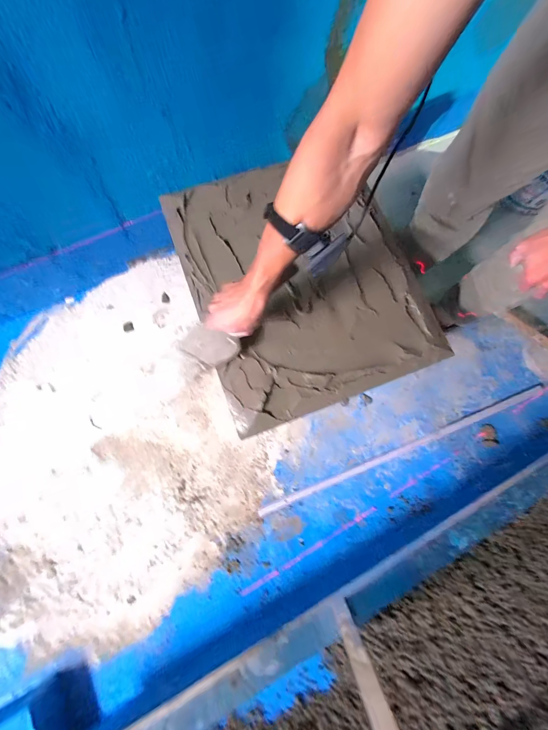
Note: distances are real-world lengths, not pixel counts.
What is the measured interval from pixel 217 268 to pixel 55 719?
1.190 metres

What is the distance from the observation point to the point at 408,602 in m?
0.744

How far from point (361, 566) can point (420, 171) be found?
135.3 cm

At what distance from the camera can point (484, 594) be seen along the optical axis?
74.0cm

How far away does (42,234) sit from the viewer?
2.489ft

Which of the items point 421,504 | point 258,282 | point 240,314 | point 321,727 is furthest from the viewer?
point 421,504

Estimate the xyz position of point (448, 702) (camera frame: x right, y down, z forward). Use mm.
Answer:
(375, 707, 718)

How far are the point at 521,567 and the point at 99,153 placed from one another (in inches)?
54.11

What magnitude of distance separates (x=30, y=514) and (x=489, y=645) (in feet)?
4.060

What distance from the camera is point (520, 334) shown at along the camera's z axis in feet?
3.324

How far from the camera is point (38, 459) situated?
975mm

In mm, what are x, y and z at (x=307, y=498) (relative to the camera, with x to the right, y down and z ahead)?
(105, 395, 976)

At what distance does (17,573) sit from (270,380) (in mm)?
948

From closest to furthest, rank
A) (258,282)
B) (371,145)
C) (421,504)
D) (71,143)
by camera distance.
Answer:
(371,145) → (258,282) → (71,143) → (421,504)

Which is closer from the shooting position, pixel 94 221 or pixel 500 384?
pixel 94 221

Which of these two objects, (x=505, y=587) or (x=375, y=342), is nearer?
(x=375, y=342)

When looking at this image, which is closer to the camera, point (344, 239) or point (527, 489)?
point (344, 239)

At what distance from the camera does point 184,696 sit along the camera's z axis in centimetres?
70.7

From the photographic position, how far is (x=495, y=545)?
2.487 feet

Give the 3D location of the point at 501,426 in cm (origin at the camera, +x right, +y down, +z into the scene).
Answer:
(78.0, 19.3, 103.7)

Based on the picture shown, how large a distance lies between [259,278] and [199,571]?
2.939ft

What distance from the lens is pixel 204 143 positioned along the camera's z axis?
0.718 metres

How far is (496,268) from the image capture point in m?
0.645
